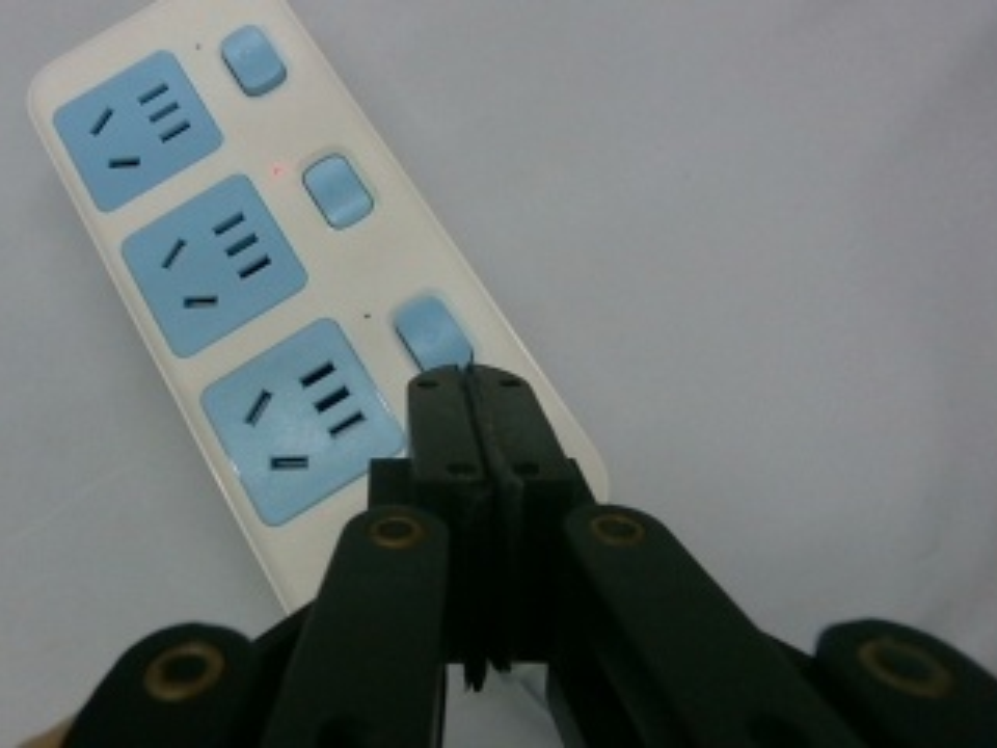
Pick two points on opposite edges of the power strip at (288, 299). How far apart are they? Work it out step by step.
Physical size ≈ 6.9 cm
Endpoints: (160, 366), (434, 223)
Apparent size = √((434 − 160)² + (366 − 223)²) = 309 px
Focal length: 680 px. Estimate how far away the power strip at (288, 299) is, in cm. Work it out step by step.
Distance = focal length × physical size / apparent size = 680 × 6.9 / 309 = 15.2 cm
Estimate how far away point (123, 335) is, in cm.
18.4
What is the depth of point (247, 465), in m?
0.142
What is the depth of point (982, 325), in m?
0.166
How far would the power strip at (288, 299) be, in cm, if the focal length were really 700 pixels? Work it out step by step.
Distance = focal length × physical size / apparent size = 700 × 6.9 / 309 = 15.6 cm
